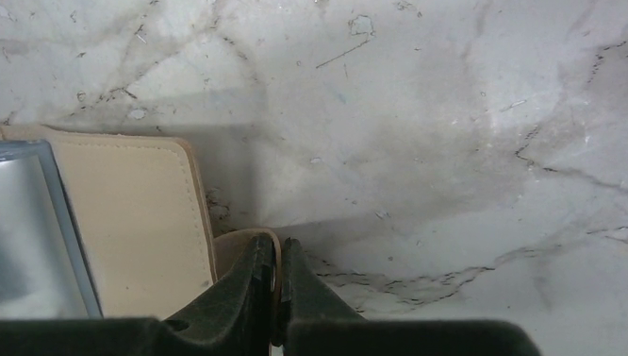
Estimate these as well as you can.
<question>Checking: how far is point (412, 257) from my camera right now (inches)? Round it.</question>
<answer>6 in</answer>
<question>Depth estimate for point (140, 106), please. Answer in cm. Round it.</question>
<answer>14 cm</answer>
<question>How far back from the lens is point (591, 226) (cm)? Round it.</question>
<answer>13 cm</answer>
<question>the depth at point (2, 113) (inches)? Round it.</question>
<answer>6 in</answer>
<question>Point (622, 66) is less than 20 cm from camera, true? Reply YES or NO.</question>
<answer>YES</answer>
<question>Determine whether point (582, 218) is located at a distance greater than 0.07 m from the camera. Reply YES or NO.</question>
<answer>YES</answer>
